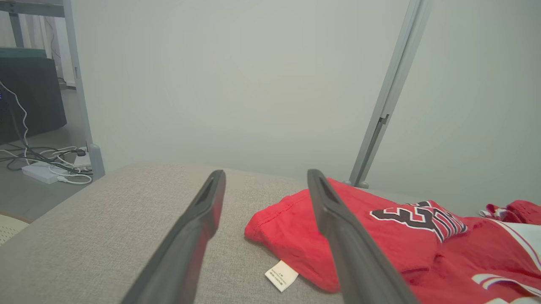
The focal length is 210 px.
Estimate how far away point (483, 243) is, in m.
0.290
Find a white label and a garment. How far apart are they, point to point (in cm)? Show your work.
White label: pixel (282, 275), depth ≈ 23.3 cm
Garment: pixel (434, 243), depth ≈ 24.4 cm
Difference in the image plane ≈ 18.8 cm
Depth difference = 24.4 - 23.3 = 1.1 cm
Total distance = √(difference in the image plane² + depth difference²) = √(18.8² + 1.1²) = 18.8 cm
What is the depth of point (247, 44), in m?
0.612
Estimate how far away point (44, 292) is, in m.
0.183
